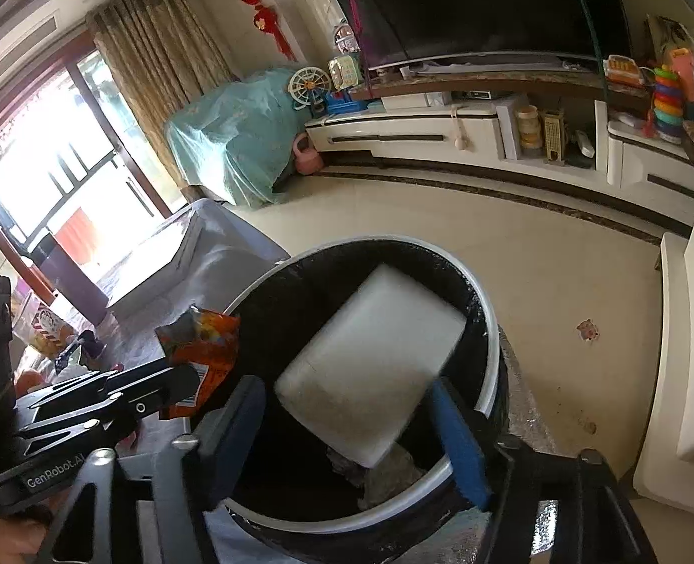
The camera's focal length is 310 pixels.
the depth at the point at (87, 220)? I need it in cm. 229.6
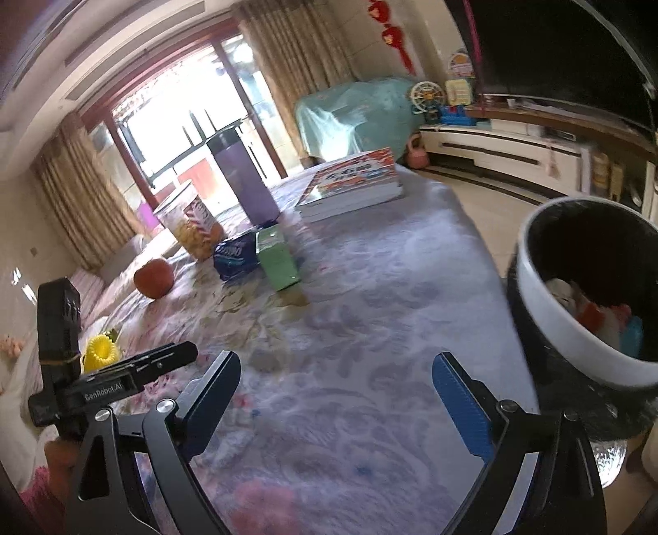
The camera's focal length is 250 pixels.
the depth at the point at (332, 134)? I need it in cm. 159.9
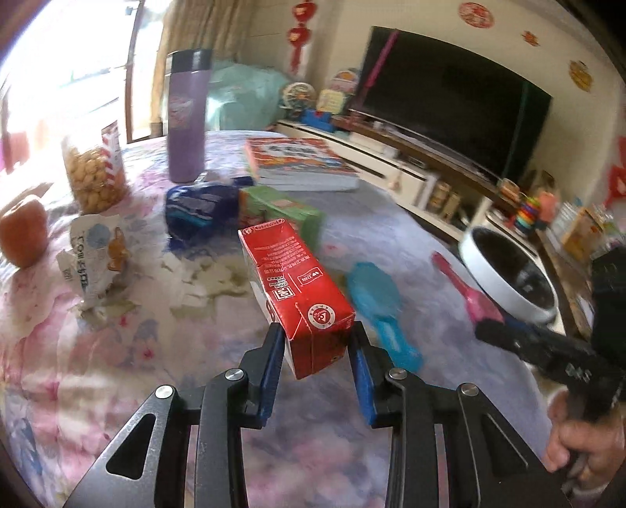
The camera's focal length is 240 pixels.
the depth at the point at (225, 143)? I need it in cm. 43.3
